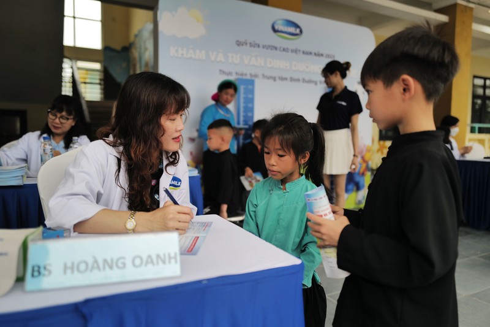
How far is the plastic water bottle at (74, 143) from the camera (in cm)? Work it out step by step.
Edges: (76, 136), (71, 150)
Actual size ≈ 12.2 cm
Size in the image = √((76 − 71)² + (150 − 136)²) = 15 px
Focal length ≈ 330 px
Depth = focal length × actual size / size in the image = 330 × 12.2 / 15 = 268.4 cm
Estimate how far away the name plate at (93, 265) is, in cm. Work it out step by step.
Edges: (27, 266), (180, 252)
Actual size ≈ 29.2 cm
Size in the image = √((180 − 27)² + (266 − 252)²) = 154 px
Depth = focal length × actual size / size in the image = 330 × 29.2 / 154 = 62.6 cm
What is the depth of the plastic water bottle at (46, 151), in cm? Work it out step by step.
Edges: (43, 134), (45, 162)
Actual size ≈ 21.3 cm
Size in the image = √((45 − 43)² + (162 − 134)²) = 28 px
Depth = focal length × actual size / size in the image = 330 × 21.3 / 28 = 251.0 cm
